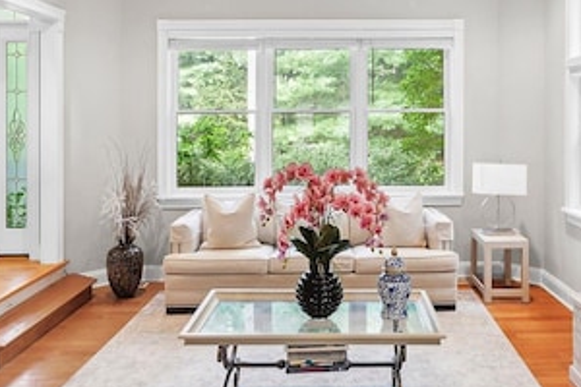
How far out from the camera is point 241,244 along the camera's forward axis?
16.5 ft

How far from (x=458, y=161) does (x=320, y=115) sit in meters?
1.31

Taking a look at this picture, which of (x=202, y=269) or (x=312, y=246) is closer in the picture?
(x=312, y=246)

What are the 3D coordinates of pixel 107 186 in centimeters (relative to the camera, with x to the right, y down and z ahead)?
(-157, -8, 555)

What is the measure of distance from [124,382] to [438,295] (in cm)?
229

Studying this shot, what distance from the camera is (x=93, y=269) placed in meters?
5.63

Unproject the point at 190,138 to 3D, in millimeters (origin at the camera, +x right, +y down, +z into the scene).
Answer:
(-914, -524, 5832)

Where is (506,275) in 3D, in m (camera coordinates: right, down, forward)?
(1.79, 0.66, 5.27)

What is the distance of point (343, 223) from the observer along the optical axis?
5105 mm

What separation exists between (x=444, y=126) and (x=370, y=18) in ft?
3.94

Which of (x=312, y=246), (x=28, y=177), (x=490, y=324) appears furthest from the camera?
(x=28, y=177)

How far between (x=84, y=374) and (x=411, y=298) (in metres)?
1.91

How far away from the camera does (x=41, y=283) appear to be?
4988 millimetres

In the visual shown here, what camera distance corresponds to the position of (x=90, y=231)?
5558 millimetres

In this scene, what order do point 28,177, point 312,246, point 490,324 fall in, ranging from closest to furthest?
point 312,246 < point 490,324 < point 28,177

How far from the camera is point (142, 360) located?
13.0 feet

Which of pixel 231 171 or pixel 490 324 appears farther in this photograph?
pixel 231 171

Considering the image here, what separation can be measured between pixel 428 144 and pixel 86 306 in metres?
3.20

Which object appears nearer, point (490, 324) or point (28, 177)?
point (490, 324)

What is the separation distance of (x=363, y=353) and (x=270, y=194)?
125 cm

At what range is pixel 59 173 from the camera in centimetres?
519

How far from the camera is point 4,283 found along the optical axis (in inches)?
189

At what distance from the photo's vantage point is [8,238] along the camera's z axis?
577cm
